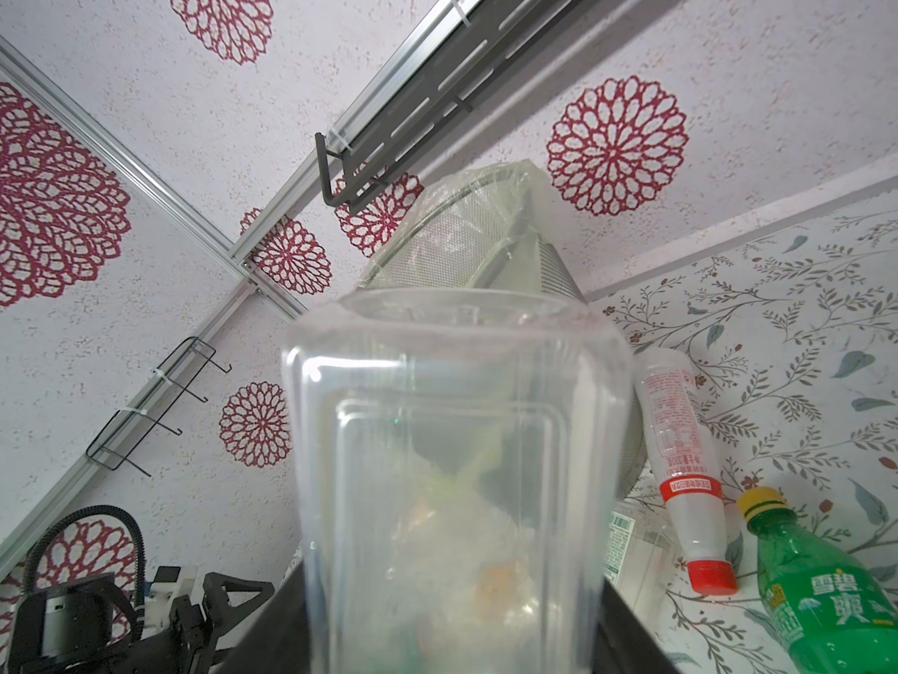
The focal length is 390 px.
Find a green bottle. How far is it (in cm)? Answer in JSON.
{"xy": [855, 651], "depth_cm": 20.5}
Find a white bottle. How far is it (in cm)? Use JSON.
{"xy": [678, 441], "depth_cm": 34.0}
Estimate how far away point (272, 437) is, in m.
0.849
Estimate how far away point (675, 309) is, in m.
0.498
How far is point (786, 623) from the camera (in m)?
0.233
